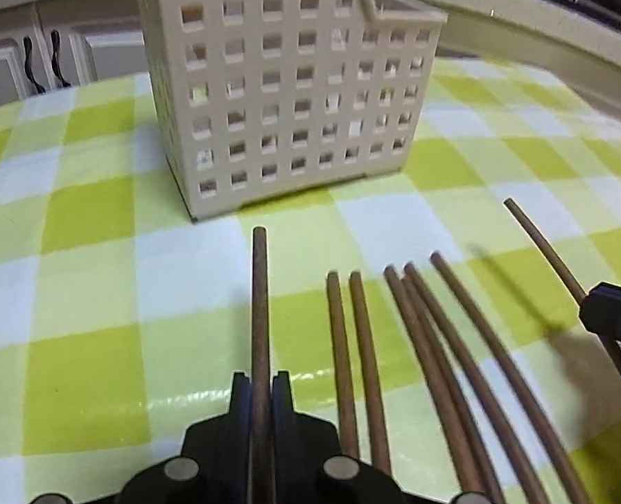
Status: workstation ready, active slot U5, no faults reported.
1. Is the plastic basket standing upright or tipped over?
Standing upright
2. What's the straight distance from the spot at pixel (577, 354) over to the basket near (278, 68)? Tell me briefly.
Approximately 204mm.
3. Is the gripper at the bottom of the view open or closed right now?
It is closed around a thin brown stick.
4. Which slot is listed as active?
The active slot is U5.
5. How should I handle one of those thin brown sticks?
Grip gently and avoid bending it
